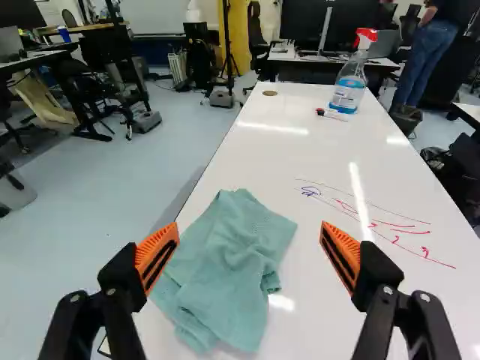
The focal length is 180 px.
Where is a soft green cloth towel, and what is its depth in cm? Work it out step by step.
Pixel: (215, 283)
Edge pixels: (190, 346), (264, 207)
Size in pixels = sqrt((264 - 190)**2 + (346 - 207)**2) = 157 px
True size ~ 23.2 cm
Depth = focal length * true size / size in pixels = 180 * 23.2 / 157 = 26.6 cm
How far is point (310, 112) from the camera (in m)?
0.744
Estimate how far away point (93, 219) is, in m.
1.302
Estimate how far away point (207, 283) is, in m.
0.254
